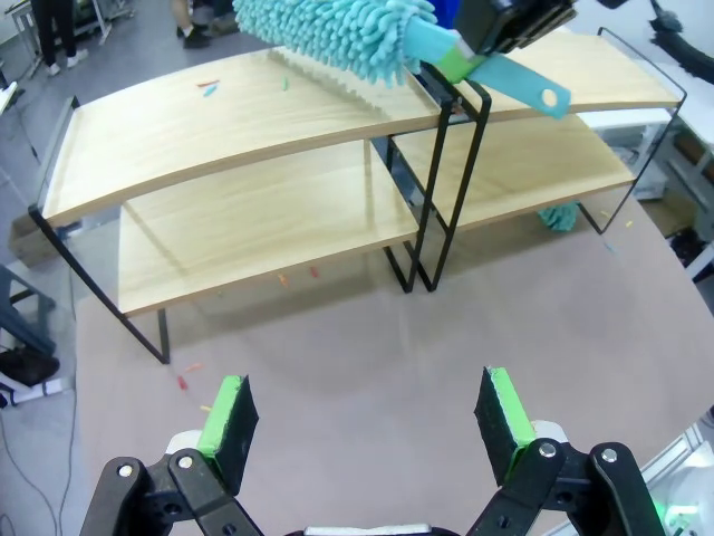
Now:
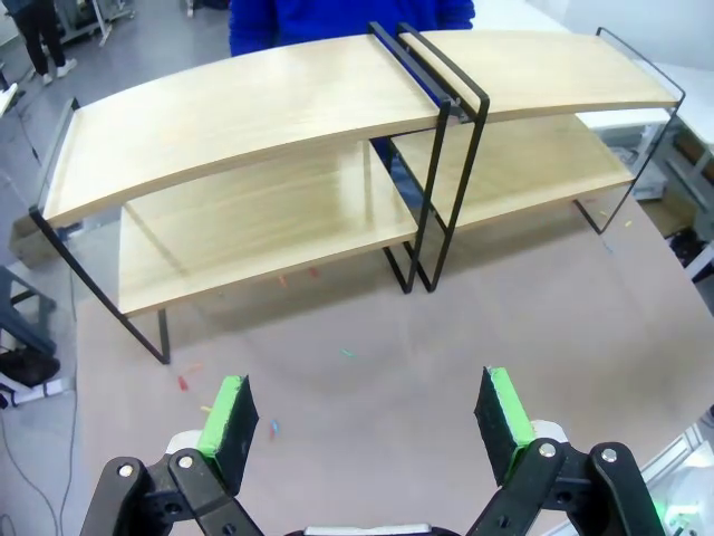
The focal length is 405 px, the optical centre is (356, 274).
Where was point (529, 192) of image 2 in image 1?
[530, 192]
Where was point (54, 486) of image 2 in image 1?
[53, 485]
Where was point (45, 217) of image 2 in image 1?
[44, 216]
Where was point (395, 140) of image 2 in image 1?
[396, 139]
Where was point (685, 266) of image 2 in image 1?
[686, 266]
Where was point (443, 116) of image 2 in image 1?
[445, 115]
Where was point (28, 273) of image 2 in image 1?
[27, 272]
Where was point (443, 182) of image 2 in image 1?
[444, 182]
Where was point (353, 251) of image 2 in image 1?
[353, 251]
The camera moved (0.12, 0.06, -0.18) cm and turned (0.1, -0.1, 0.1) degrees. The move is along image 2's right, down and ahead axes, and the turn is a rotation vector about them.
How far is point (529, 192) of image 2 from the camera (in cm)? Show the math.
Match in image 1: (530, 192)
Lens distortion: too large to triangulate
Depth by eye ≈ 55.7 cm
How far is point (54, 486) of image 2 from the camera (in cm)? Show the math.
Match in image 1: (53, 485)
Lens distortion: too large to triangulate
Depth by eye ≈ 105.2 cm
